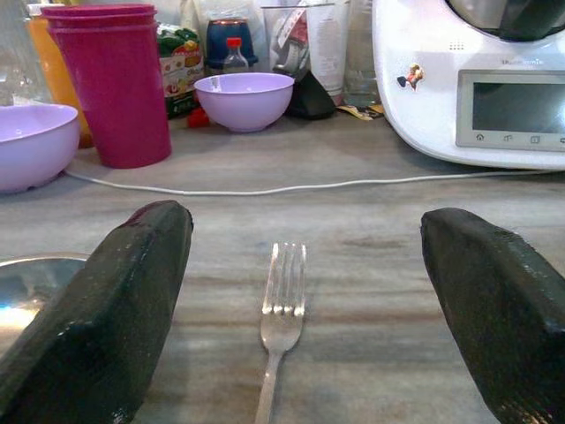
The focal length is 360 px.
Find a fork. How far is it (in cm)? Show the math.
Position in the image: (281, 318)
Opposite edges: (260, 332), (300, 334)
Span in the image = √((300 - 260)² + (334 - 332)²) = 40 px
Real span ≈ 2.3 cm
Distance from the camera = focal length · real span / span in the image = 360 · 2.3 / 40 = 20.7 cm
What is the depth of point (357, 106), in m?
0.593
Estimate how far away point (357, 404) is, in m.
0.164
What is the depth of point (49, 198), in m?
0.351
